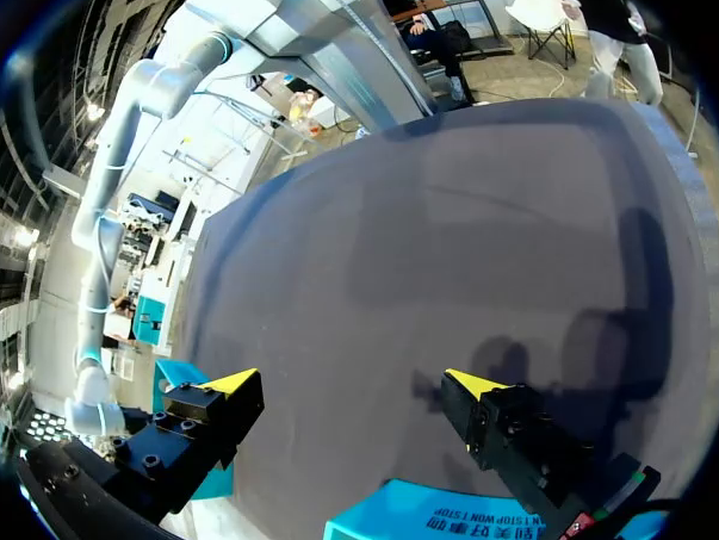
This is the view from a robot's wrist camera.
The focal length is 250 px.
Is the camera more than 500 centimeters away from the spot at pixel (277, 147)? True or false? false
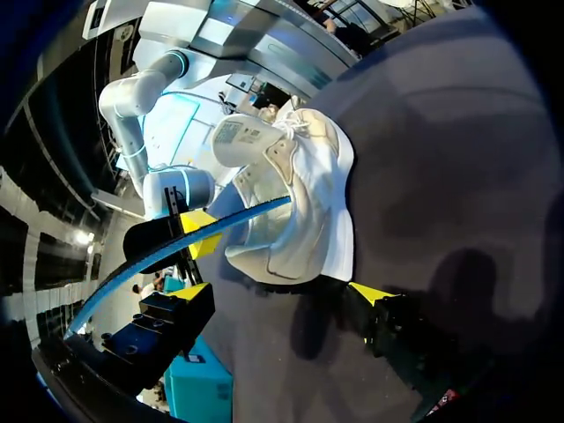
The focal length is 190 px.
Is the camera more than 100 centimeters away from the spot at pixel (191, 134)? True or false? true
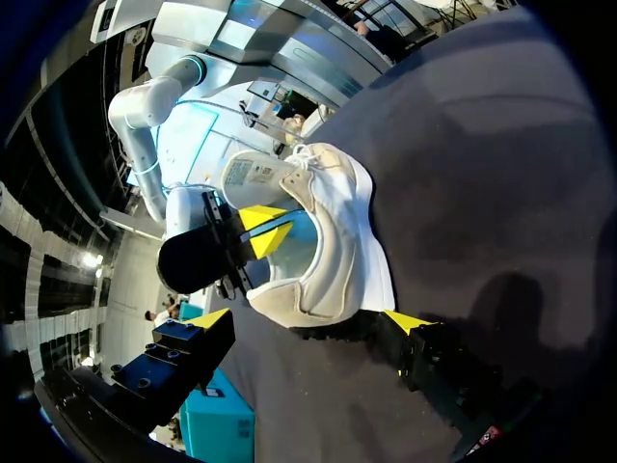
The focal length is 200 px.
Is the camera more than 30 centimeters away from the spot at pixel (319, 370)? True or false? false
